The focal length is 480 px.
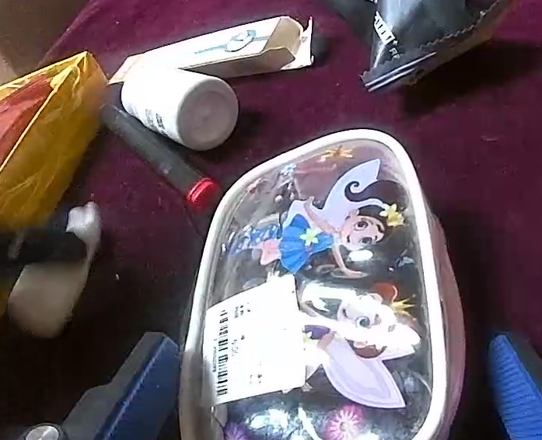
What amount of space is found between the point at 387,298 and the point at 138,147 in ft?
0.550

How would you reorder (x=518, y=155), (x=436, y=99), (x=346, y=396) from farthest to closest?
(x=436, y=99), (x=518, y=155), (x=346, y=396)

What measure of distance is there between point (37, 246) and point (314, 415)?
127mm

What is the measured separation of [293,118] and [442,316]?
134 mm

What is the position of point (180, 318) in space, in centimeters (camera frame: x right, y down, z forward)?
(-3.3, 3.6, 17.0)

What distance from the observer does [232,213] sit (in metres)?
0.143

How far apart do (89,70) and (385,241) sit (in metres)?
0.253

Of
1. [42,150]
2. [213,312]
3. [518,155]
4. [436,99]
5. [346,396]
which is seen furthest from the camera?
[42,150]

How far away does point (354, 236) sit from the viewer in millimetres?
115

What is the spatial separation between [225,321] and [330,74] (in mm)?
142

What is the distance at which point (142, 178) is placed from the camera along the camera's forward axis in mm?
236

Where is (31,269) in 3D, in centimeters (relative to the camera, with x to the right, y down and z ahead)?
(-9.4, 1.9, 16.9)

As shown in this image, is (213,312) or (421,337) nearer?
(421,337)

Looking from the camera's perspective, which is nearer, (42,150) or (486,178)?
(486,178)

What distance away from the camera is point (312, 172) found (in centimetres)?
13.5

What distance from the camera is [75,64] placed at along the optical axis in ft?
0.920

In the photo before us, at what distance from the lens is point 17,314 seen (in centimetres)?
17.1

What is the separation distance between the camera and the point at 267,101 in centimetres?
22.6

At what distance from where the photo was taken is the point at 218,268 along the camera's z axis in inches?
5.20

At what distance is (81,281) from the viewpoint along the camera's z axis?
18.7 centimetres

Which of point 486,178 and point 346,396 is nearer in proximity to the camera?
point 346,396

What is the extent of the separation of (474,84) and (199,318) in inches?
5.36

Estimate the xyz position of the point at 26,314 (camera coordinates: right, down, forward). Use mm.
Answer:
(-99, 37, 171)
